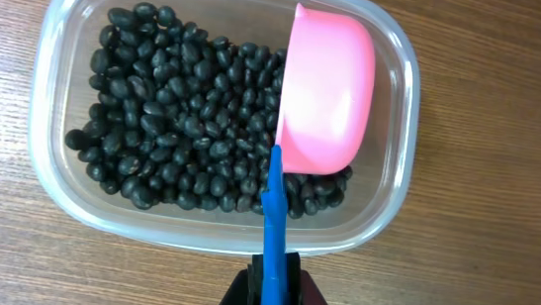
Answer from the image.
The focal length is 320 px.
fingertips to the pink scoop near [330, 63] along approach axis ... 2.3 in.
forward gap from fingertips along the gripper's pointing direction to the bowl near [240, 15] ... 6.2 in.
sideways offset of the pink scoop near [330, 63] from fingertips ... Right 0.8 in.
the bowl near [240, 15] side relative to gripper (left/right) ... Left.
